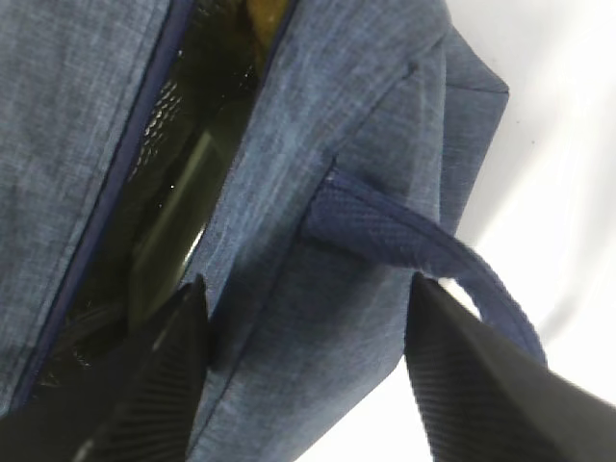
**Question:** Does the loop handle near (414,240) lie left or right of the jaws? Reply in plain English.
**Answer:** To line up with the loop handle near (414,240), the gripper must shift right.

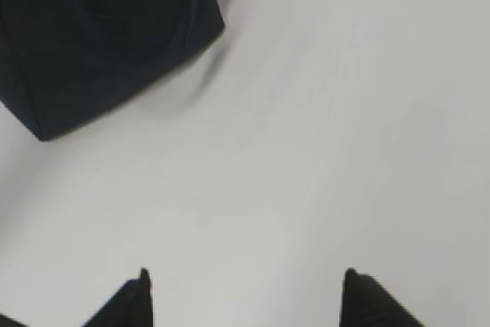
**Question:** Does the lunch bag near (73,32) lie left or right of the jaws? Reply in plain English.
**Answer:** To line up with the lunch bag near (73,32), the gripper must shift left.

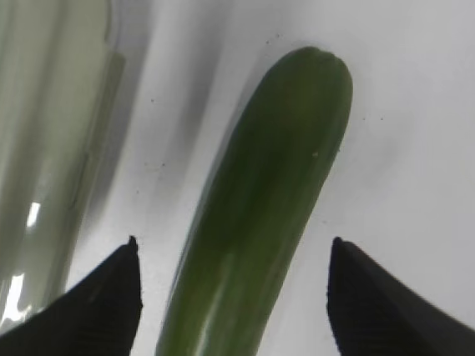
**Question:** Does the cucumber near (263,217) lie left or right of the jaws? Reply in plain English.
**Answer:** To line up with the cucumber near (263,217), the gripper must shift right.

